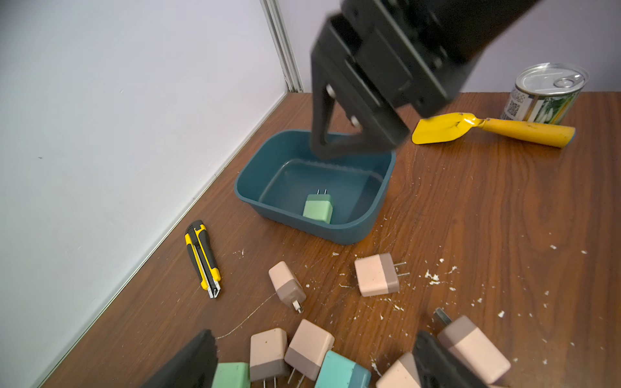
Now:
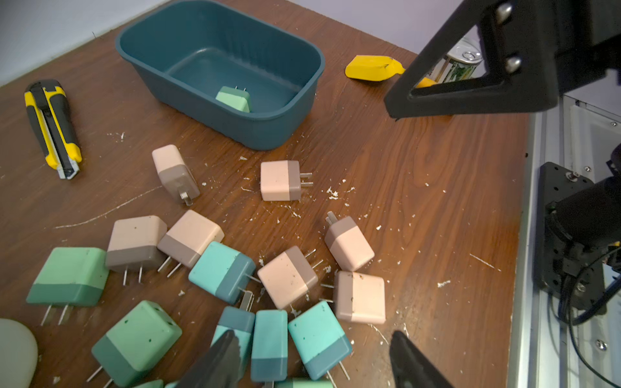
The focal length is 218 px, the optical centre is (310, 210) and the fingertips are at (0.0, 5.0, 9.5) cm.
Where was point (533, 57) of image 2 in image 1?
out of view
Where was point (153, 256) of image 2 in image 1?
[282, 369]
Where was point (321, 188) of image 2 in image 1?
[418, 273]
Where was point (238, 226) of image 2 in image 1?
[344, 327]
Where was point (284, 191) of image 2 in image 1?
[382, 288]
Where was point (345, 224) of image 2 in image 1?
[462, 326]
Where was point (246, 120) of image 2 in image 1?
[336, 230]
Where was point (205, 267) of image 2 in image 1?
[327, 382]
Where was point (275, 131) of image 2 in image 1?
[361, 229]
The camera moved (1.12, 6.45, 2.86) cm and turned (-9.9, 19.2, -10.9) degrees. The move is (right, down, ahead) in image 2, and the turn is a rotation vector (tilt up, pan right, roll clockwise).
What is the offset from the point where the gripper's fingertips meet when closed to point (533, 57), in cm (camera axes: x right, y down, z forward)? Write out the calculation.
Same point in image 1: out of view, so can't triangulate
Depth by eye: about 9.3 cm
Right of the camera: about 9.6 cm
Down from the camera: about -6.2 cm
Offset = (right, down, depth) - fingertips = (9.6, -6.2, 9.3) - (0.0, 5.0, 9.5) = (9.6, -11.2, -0.2) cm
Is that point where the fingertips would close? no
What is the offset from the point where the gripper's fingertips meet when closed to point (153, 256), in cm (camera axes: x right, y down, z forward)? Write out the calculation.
Same point in image 1: (282, 369)
Lens distortion: small, but non-square pixels can throw off triangulation
Depth by eye: about 20.2 cm
Right of the camera: about -14.6 cm
Down from the camera: about 3.9 cm
Offset = (right, down, depth) - fingertips = (-14.6, 3.9, 20.2) - (0.0, 5.0, 9.5) = (-14.6, -1.1, 10.7) cm
Is that point where the fingertips would close? no
